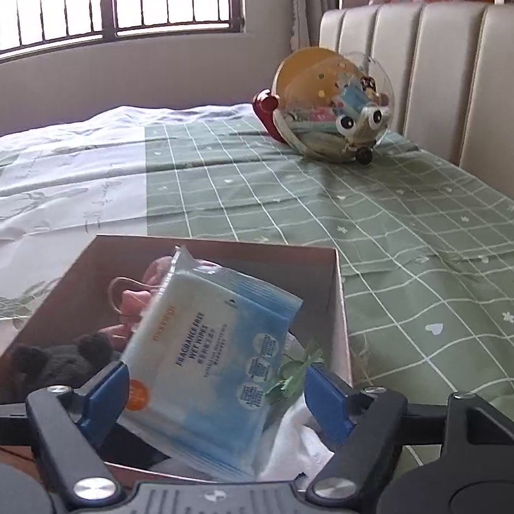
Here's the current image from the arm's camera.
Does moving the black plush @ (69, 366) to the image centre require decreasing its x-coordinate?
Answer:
no
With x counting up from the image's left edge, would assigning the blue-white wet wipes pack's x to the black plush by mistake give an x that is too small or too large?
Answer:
too large
